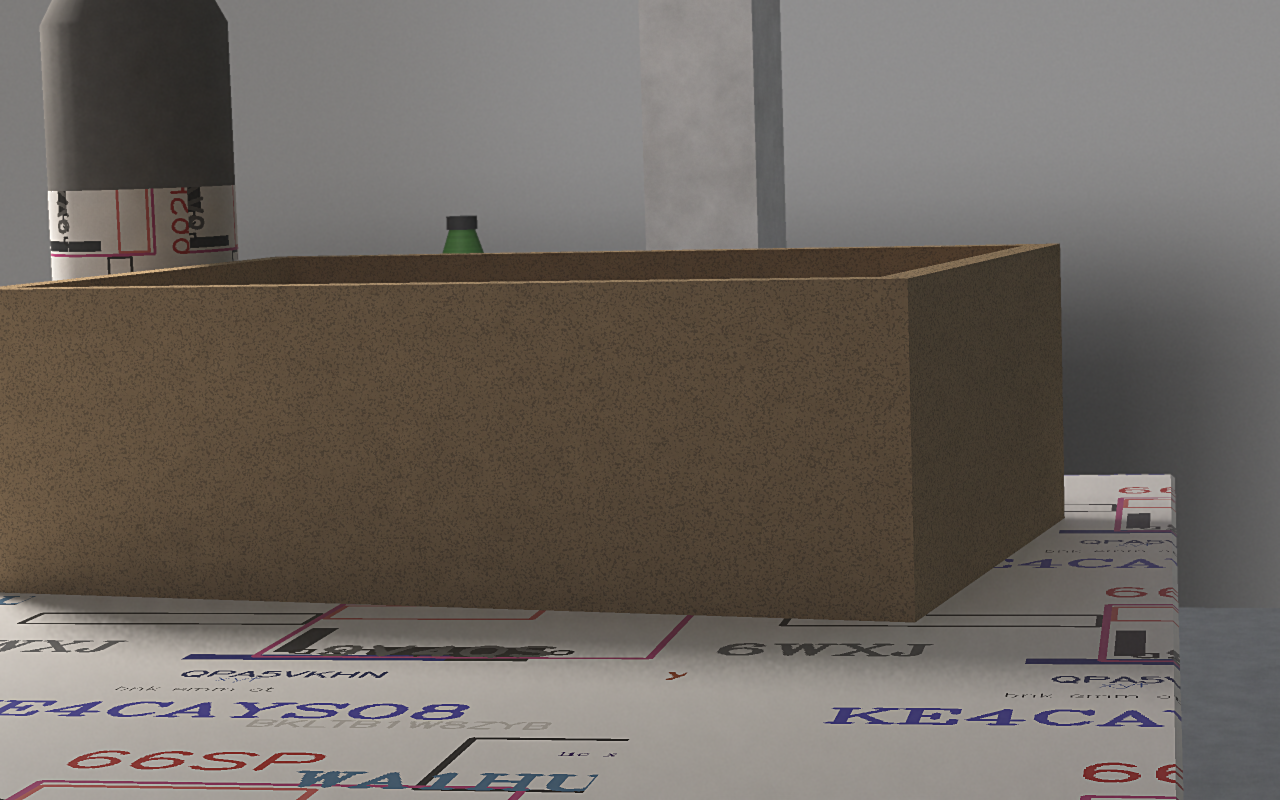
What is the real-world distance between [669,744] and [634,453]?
0.224m

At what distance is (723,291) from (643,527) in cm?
9.1

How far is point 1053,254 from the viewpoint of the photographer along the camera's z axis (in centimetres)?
116.9

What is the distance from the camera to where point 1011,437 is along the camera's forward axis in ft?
3.588

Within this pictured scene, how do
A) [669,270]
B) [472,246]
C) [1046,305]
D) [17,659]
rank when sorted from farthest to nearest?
[472,246], [669,270], [1046,305], [17,659]

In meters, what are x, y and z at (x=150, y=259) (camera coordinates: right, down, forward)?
(-0.226, -0.065, 1.262)

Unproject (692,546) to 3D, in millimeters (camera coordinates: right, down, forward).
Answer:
(19, 52, 977)

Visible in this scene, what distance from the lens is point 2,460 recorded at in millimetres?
1074

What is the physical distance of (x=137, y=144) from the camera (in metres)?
1.256

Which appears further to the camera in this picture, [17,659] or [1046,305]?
[1046,305]

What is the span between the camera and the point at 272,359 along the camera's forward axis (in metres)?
1.028

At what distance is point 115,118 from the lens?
125.5cm

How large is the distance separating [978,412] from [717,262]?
217mm

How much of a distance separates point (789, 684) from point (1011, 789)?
153 mm

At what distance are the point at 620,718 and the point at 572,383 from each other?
205 millimetres

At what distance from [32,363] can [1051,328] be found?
425mm

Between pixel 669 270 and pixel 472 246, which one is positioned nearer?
pixel 669 270

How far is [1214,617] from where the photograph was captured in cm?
553.2

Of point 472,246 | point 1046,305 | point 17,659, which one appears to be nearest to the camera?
point 17,659

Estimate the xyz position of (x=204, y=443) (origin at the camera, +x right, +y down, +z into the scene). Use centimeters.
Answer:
(-16.6, 1.7, 104.2)

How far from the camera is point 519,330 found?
99.2 centimetres

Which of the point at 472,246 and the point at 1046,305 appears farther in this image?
the point at 472,246

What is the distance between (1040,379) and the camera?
1.145m
